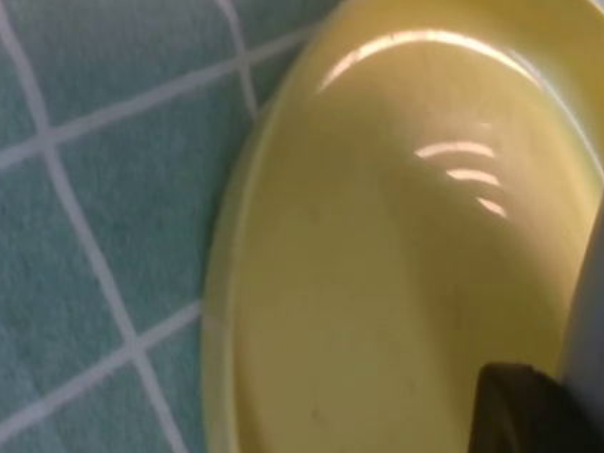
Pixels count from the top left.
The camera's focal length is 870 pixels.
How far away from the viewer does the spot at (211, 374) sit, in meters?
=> About 0.161 m.
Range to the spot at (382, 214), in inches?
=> About 8.0 in.
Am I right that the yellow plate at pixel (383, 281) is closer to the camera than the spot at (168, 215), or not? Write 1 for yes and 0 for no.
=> 0
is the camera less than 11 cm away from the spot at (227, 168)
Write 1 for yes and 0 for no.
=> 0
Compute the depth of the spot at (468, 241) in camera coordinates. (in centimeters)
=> About 22.1 cm.
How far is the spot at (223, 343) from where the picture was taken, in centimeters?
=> About 15.8 cm.
